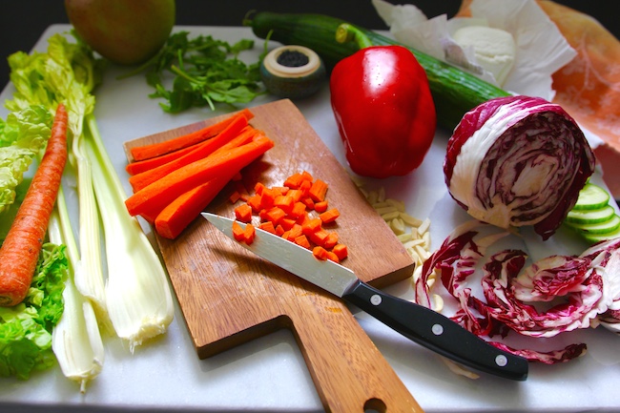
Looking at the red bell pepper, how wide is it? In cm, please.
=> 7.1
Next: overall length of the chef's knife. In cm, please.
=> 22.3
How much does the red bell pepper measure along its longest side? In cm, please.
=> 11.0
